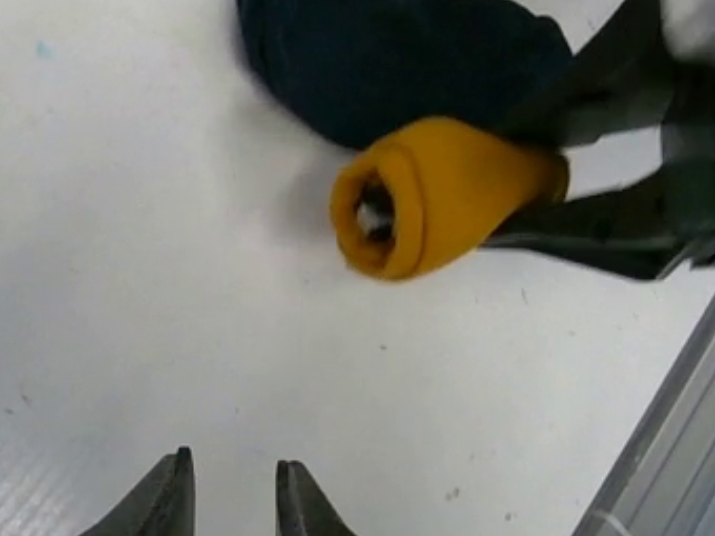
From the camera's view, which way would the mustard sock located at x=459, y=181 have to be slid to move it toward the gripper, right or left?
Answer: left
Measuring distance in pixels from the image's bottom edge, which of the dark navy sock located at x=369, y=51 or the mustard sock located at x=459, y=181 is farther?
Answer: the dark navy sock
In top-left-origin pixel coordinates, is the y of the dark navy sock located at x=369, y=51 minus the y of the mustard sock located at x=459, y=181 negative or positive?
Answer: negative
